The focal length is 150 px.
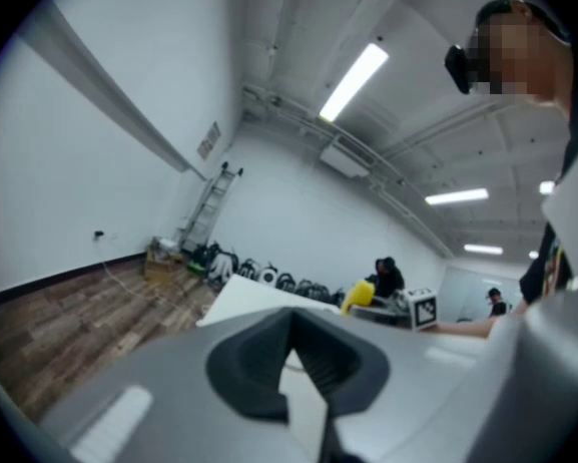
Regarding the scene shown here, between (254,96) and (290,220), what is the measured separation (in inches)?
93.80

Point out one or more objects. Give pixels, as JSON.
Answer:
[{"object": "corn cob", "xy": [359, 295]}]

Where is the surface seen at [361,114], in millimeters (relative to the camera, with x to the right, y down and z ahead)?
(1239, -2035, 2077)

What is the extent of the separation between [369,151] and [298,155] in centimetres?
144.0

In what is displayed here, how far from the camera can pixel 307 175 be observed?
3086 mm

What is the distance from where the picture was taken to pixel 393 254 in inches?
145.54

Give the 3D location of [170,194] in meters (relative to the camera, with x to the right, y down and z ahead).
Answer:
(-1.676, -0.518, 1.805)

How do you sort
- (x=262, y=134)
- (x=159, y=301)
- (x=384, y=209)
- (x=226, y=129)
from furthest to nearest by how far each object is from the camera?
(x=384, y=209) > (x=262, y=134) > (x=226, y=129) > (x=159, y=301)

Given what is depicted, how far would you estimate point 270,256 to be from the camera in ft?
9.549

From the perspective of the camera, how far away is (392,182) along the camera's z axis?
328.1 centimetres

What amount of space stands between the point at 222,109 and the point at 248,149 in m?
1.022

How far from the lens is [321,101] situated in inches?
77.15

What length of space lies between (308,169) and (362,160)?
1.121 meters

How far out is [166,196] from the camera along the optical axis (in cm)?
173.8

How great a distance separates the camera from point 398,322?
0.245 meters

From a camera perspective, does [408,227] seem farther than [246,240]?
Yes

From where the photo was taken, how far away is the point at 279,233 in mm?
2959

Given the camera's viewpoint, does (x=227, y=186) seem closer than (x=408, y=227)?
Yes
